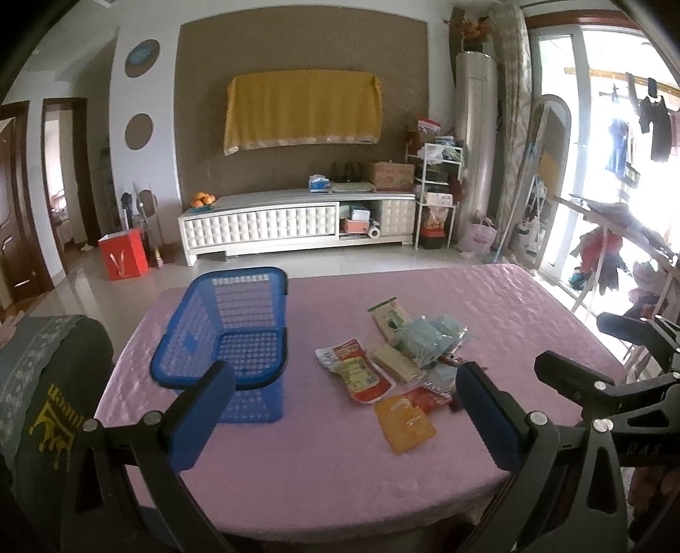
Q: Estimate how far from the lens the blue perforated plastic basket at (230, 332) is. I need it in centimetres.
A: 48.7 centimetres.
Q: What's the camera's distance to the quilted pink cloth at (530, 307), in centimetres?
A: Roughly 56.5 centimetres from the viewpoint.
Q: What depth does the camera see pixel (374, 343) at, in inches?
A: Around 18.8 inches.
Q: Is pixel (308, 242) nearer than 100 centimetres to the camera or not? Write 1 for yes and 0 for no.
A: 0
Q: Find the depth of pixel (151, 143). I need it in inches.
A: Roughly 56.4 inches from the viewpoint.
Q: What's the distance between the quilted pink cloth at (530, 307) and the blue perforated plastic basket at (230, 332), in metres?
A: Just about 0.735 metres.
